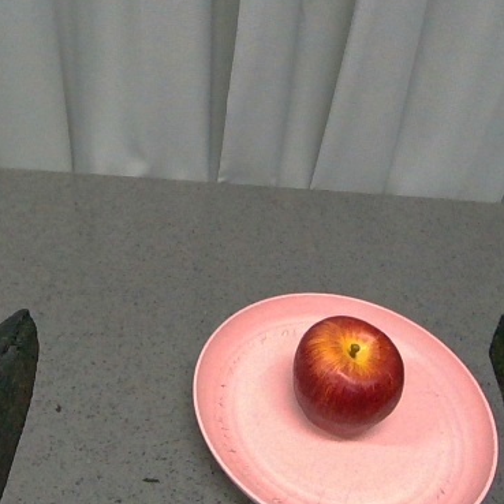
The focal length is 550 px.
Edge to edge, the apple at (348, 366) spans 8.0 centimeters.
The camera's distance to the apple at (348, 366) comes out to 37.8 centimeters.
